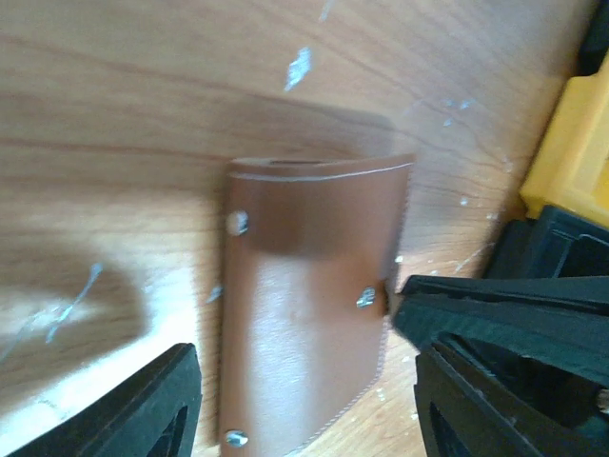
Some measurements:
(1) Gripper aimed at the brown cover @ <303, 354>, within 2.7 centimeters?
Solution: Yes.
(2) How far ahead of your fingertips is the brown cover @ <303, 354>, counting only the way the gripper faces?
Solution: 0.020 meters.
